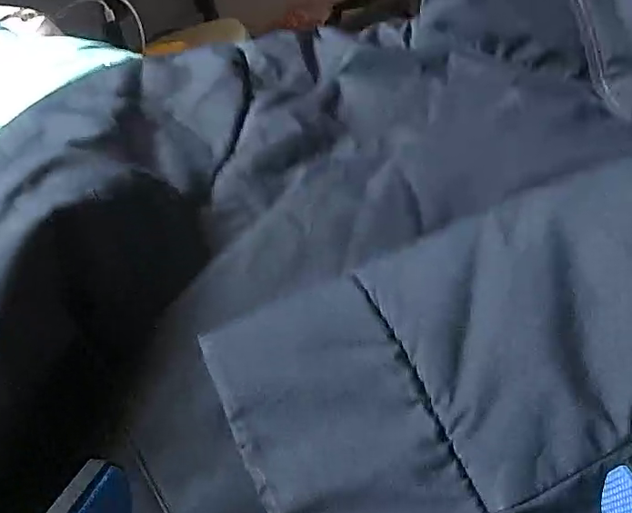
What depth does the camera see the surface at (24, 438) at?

~125 millimeters

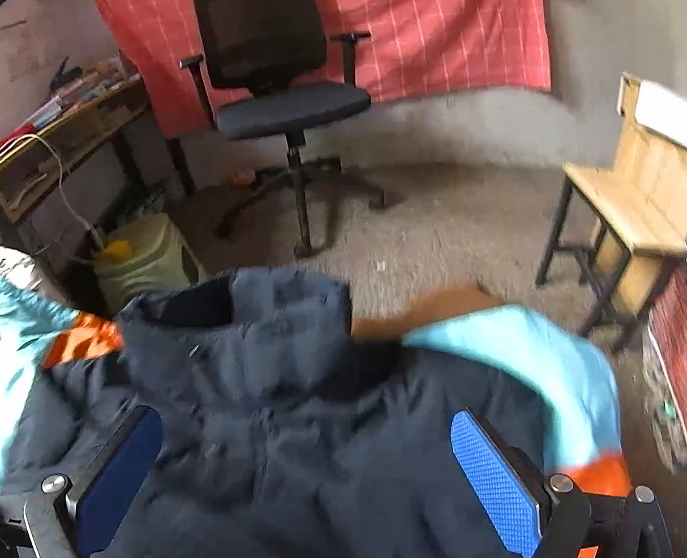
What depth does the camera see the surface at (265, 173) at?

~1596 millimeters

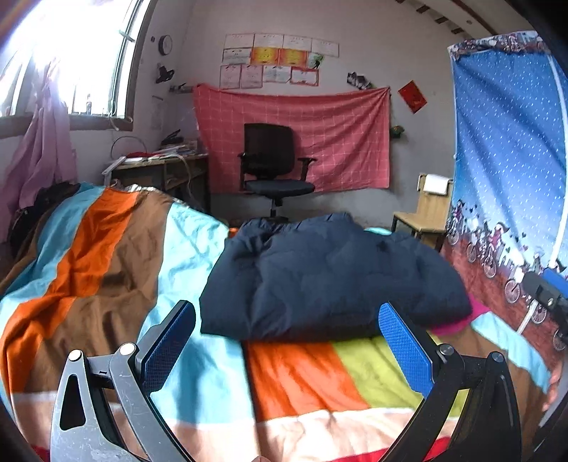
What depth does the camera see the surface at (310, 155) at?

~1930 millimeters

